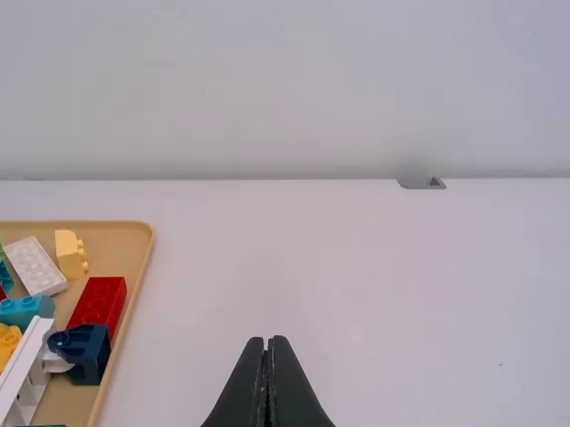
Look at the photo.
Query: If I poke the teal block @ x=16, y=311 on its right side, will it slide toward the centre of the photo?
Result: No.
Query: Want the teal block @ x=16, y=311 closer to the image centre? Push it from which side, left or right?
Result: Left.
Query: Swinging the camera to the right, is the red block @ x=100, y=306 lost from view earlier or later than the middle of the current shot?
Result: Earlier.
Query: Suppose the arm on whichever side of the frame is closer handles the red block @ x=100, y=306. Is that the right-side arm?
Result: No.
